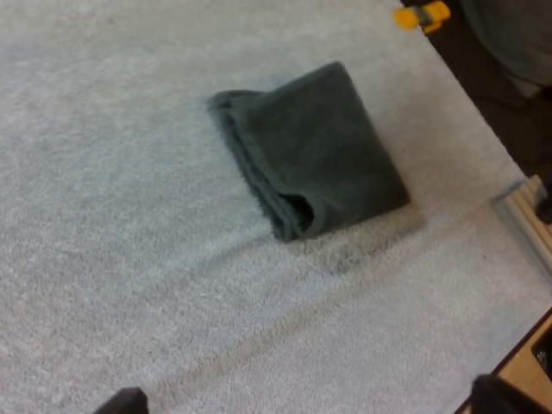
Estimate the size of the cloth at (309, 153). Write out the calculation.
Actual size ≈ 13.6 cm
Opposite edges: (277, 88), (346, 225)
Size in pixels = sqrt((346 - 277)^2 + (225 - 88)^2) = 153 px
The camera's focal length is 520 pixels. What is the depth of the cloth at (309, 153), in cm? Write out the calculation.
Distance = focal length * actual size / size in pixels = 520 * 13.6 / 153 = 46.2 cm
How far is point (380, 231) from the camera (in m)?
0.449
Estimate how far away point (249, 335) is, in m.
0.344
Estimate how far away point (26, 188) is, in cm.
31.6
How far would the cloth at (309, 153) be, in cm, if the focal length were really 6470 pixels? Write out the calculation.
Distance = focal length * actual size / size in pixels = 6470 * 13.6 / 153 = 575.1 cm
